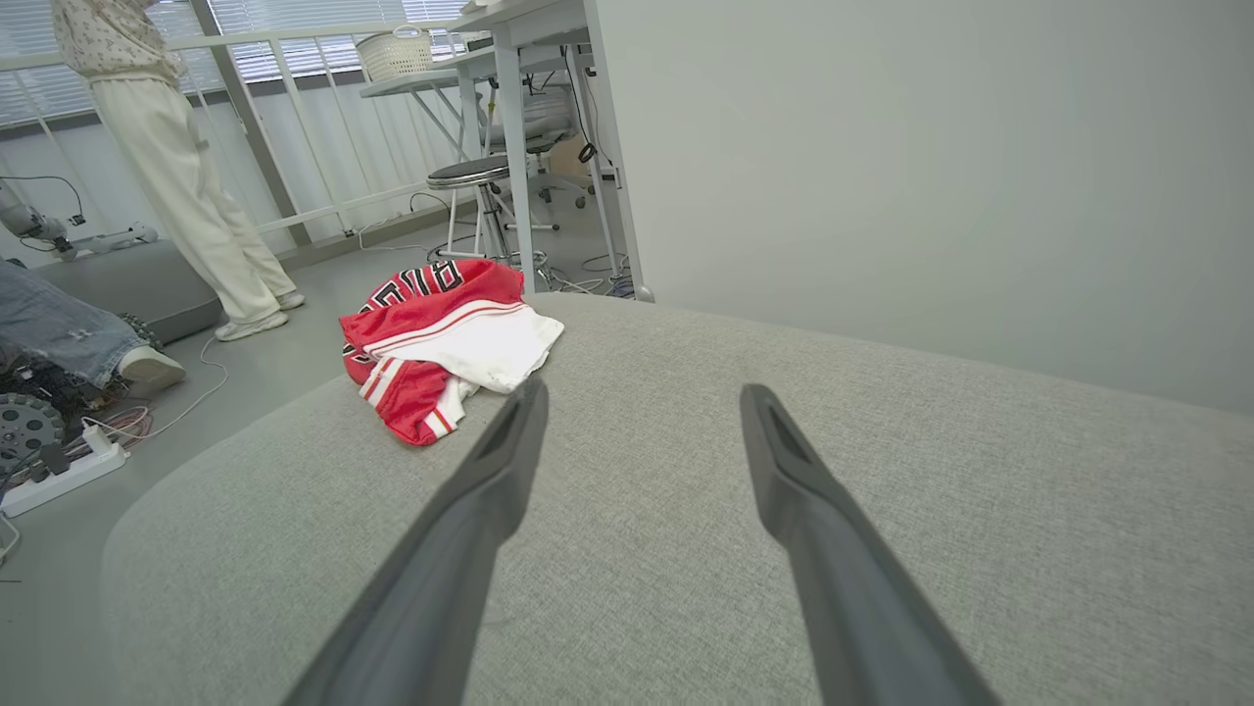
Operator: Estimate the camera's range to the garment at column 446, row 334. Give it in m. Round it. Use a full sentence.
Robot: The camera sees the garment at column 446, row 334 at a depth of 0.42 m.
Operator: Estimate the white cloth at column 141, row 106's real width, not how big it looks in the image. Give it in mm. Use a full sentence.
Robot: The white cloth at column 141, row 106 is roughly 238 mm across.
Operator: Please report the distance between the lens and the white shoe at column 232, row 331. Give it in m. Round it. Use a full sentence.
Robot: Seen from the camera, the white shoe at column 232, row 331 lies at a depth of 1.94 m.
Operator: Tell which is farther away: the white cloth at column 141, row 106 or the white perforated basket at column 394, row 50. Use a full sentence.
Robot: Between the white cloth at column 141, row 106 and the white perforated basket at column 394, row 50, the one lying at greater depth is the white perforated basket.
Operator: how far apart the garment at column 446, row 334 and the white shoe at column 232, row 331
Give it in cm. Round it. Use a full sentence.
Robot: As the crow flies, the garment at column 446, row 334 to the white shoe at column 232, row 331 is 211 cm.
